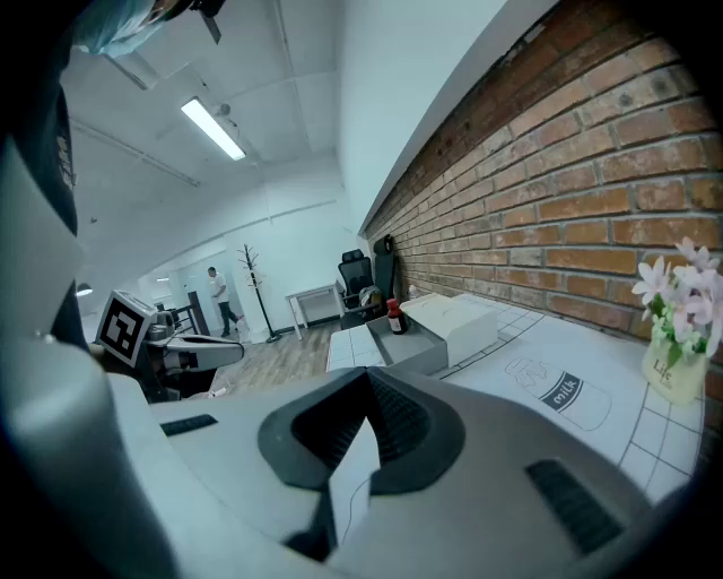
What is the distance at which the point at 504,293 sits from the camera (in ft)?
1.611

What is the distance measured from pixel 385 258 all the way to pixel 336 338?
110.1 centimetres

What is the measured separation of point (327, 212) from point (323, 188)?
44.9 centimetres

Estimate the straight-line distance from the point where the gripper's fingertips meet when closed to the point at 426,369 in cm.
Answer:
25.4

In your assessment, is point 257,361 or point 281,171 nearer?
point 257,361

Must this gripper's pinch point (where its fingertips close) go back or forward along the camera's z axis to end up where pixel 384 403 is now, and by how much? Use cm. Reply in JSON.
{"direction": "back", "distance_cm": 2.3}

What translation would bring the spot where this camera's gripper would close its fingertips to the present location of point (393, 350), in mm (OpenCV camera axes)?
(82, 115, 322)

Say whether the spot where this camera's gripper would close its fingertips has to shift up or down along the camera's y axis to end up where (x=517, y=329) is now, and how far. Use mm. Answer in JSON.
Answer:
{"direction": "down", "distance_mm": 56}

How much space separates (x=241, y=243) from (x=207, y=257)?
3.248ft

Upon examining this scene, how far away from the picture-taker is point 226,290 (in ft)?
9.493

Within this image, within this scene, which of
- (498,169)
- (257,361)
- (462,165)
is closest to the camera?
(498,169)

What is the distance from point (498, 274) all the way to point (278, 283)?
315.5 cm

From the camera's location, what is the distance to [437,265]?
89.7 cm

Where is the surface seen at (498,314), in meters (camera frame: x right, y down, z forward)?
(0.405, 0.088, 0.437)

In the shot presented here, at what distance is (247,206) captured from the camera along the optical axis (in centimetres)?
264.4

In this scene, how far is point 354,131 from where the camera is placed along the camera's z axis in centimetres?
122.2

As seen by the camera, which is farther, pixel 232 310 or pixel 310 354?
pixel 232 310

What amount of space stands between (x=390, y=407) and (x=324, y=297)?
3.058 m

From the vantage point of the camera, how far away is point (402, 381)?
8.3 centimetres

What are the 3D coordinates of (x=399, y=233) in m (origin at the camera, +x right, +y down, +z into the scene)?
(0.282, -0.428, 1.347)

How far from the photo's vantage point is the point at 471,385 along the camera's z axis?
245mm

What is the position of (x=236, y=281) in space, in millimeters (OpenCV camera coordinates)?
(-2447, -94, 2823)

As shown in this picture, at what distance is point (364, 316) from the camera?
5.312 ft

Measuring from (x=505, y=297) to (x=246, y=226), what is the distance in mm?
3638

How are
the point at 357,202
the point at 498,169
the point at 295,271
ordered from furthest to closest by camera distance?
the point at 295,271 → the point at 357,202 → the point at 498,169

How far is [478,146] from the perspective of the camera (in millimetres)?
403

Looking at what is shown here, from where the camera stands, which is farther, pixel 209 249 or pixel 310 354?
pixel 209 249
